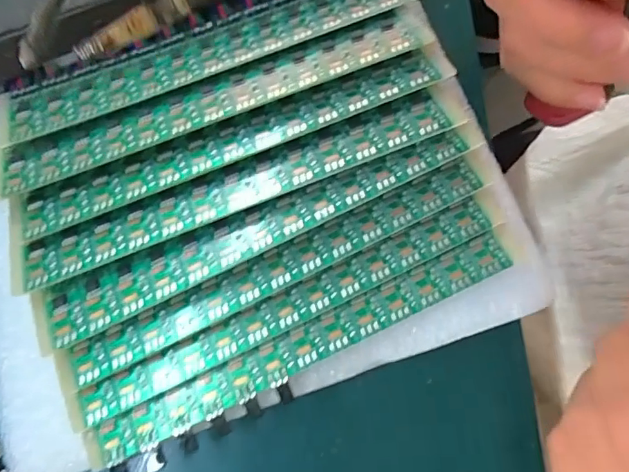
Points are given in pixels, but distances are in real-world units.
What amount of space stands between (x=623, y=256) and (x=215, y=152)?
252 millimetres

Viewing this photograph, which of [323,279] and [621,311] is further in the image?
[621,311]

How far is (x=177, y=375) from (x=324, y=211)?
76mm

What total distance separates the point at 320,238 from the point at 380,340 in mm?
42

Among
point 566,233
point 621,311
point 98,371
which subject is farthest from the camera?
point 566,233

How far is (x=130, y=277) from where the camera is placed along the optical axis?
6.72 inches

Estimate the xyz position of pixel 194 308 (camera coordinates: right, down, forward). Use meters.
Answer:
(-0.042, 0.025, 0.172)

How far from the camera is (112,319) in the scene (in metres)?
0.165

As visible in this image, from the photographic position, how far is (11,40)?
0.182m

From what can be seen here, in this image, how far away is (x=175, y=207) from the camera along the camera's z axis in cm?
17.3

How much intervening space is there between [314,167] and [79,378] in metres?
0.108

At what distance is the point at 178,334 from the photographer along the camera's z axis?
0.169 meters

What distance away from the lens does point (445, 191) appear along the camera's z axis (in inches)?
7.03

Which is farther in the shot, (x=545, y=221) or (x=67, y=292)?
(x=545, y=221)

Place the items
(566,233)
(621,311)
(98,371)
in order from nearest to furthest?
1. (98,371)
2. (621,311)
3. (566,233)

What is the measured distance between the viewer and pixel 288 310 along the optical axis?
175mm

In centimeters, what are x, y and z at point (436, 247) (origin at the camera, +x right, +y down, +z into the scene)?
(4.4, 0.4, 17.7)

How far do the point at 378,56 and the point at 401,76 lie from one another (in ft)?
0.036

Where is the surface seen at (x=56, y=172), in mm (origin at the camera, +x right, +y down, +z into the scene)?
(-90, -22, 171)

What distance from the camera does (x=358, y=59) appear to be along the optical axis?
7.08 inches

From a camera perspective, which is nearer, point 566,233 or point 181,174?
point 181,174

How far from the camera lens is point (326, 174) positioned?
0.172 m
